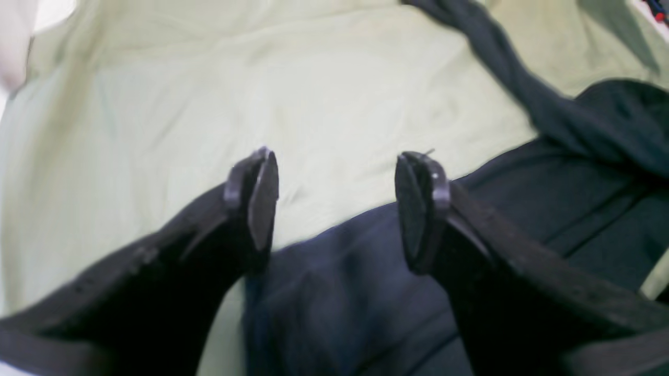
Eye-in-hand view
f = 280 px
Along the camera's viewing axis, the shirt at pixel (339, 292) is 238 mm out.
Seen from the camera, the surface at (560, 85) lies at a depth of 351 mm.
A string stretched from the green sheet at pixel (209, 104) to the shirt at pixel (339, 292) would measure 241 mm.
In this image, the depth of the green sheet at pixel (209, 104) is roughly 311 mm.
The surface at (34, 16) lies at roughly 330 mm from the camera.
